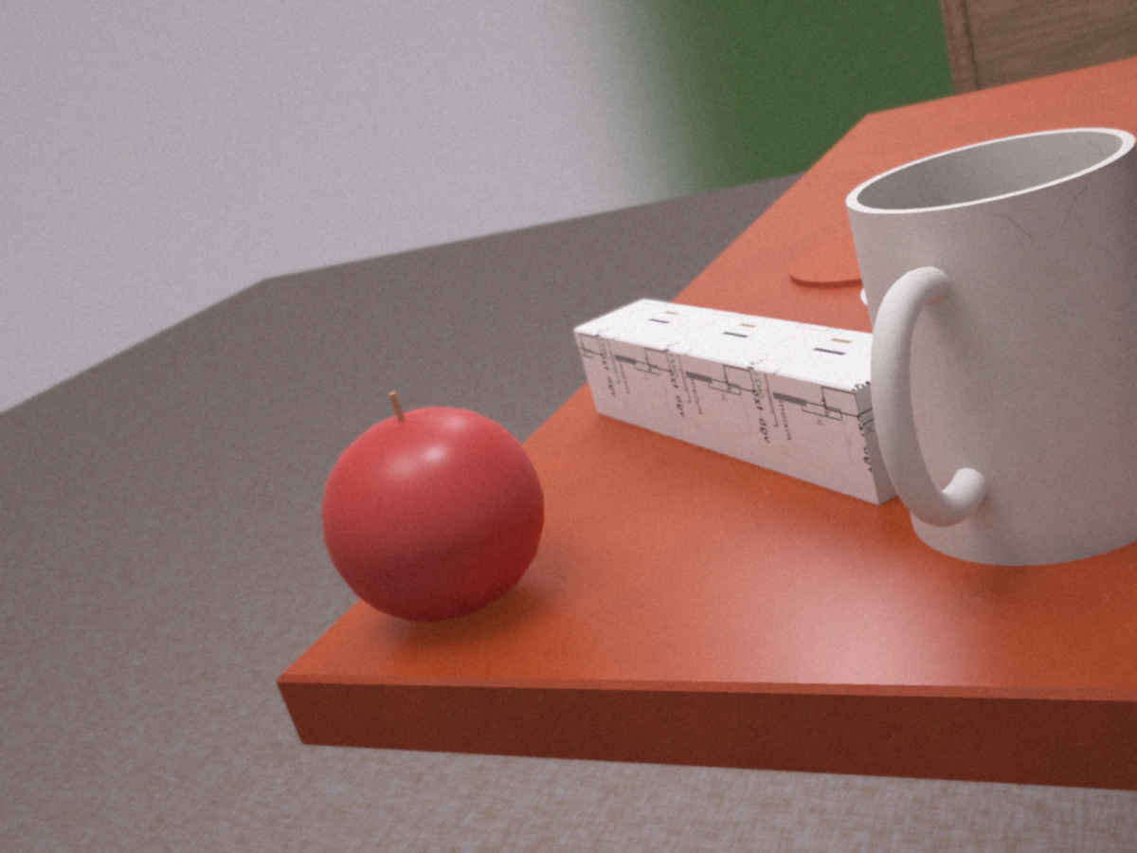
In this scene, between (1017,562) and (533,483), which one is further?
(533,483)

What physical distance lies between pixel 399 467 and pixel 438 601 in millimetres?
45

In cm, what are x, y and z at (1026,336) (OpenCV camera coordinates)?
(12.2, -2.4, 32.2)

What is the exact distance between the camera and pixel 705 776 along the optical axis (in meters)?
1.532

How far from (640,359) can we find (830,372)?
11.8cm

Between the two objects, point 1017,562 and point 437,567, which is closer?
point 1017,562

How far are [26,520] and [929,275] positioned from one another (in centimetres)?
357.8

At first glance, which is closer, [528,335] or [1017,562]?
[1017,562]

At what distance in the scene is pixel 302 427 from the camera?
3.571m

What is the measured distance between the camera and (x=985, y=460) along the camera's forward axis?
1.118 ft

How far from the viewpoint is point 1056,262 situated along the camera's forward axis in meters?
0.315

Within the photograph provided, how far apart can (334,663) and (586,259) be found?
432.6 centimetres

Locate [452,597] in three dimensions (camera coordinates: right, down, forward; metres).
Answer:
(-0.038, 0.055, 0.392)

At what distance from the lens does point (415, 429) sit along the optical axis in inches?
15.66

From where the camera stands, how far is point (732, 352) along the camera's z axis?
0.464m

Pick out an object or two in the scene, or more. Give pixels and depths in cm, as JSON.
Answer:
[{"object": "box", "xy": [743, 390], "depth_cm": 45.3}]

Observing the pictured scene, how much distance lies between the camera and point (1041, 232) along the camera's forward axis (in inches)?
12.30

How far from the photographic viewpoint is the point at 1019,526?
0.344 m
